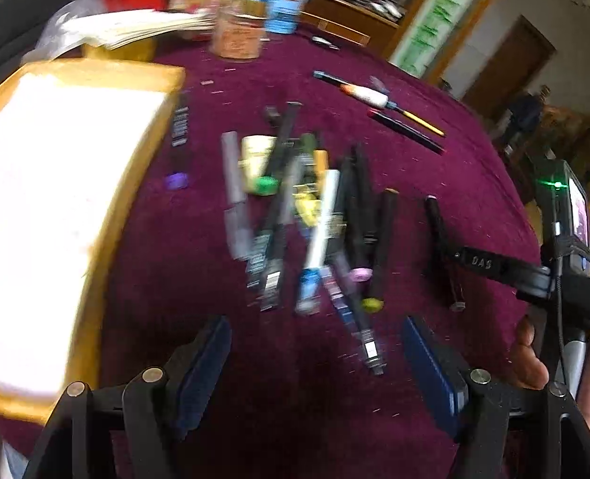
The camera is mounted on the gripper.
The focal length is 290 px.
The point at (x=227, y=250) and the point at (x=390, y=162): how much farther off is the second one, in m? Format: JSON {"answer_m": 0.150}
The point at (x=99, y=74) is how far from the point at (x=352, y=381), in m? Format: JSON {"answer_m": 0.384}
Which is closer to the camera if you compare the point at (x=508, y=78) and the point at (x=495, y=364)? Format: JSON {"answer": "point at (x=495, y=364)"}
The point at (x=352, y=381) — depth, in m? Format: JSON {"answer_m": 0.178}
